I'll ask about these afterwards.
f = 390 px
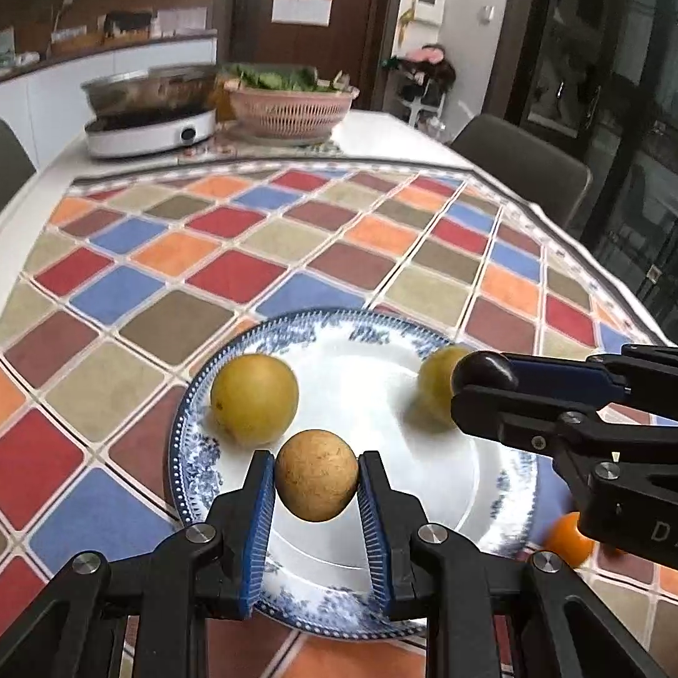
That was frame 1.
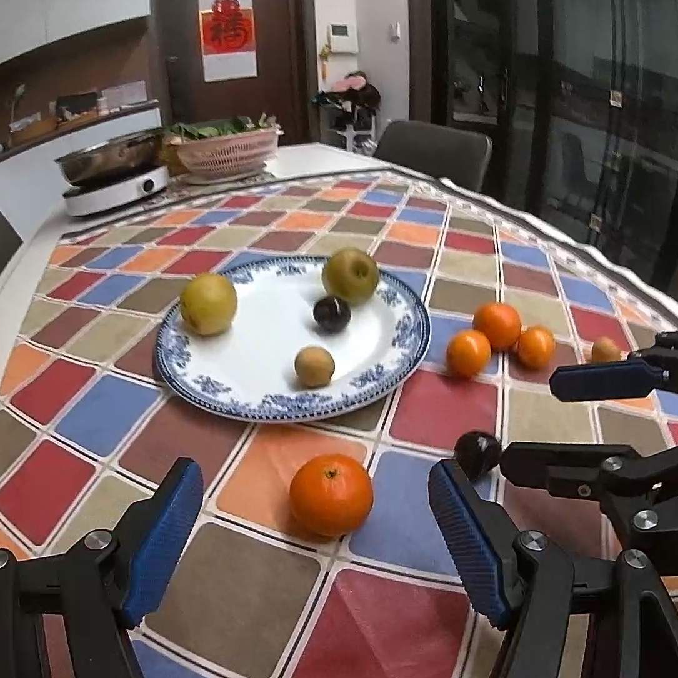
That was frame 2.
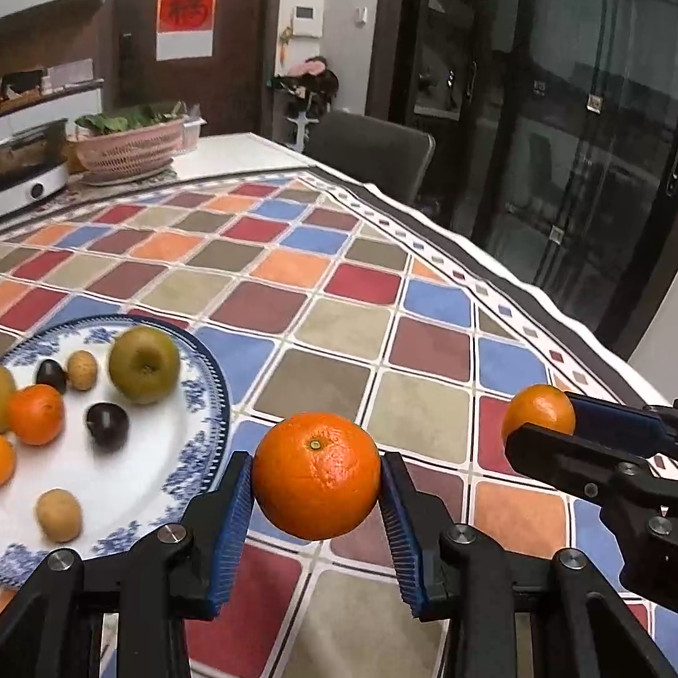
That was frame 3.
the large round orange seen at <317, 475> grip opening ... 0.04 metres
